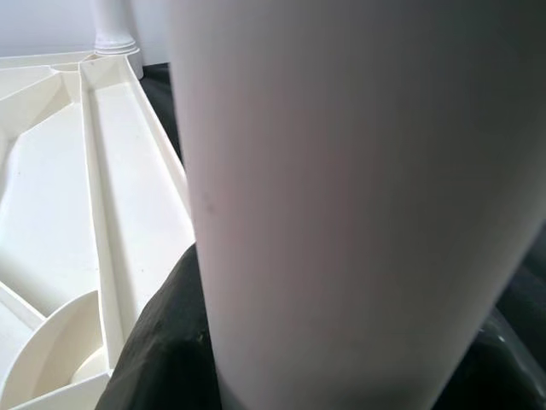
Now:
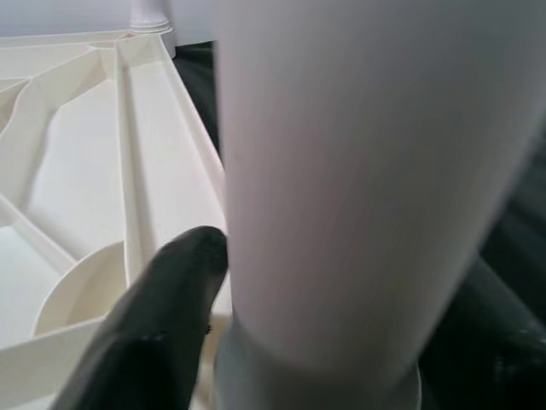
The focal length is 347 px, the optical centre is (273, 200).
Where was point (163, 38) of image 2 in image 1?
[130, 58]
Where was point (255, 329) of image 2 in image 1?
out of view
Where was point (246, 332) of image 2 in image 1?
out of view
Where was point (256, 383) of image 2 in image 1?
out of view
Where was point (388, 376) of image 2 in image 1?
out of view
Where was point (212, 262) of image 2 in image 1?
on the gripper
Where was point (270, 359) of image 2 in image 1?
out of view
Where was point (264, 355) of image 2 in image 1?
out of view
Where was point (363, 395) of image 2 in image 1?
out of view
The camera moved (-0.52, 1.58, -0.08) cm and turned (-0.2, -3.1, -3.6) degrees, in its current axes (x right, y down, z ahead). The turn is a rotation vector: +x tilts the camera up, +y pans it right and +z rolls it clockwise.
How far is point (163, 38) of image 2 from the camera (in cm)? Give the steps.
Same point in image 1: (130, 58)
Lens distortion: small
Without the rotation = (130, 58) rotated by (0.2, 3.1, 3.6) degrees = (160, 51)
Parallax in y = 51 - 38 = 13 px
Pixels from centre = 51 - 200 = -149 px
Depth = (focal length * move down - pixels from centre * move ahead) / parallax = (347 * 1.58 - (-149) * (-0.08)) / 13 = (548.26 - 11.92) / 13 = 536.34 / 13 = 41.3 cm
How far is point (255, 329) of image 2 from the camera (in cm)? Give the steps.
Same point in image 1: out of view, so can't triangulate
Depth by eye ~ 6.2 cm
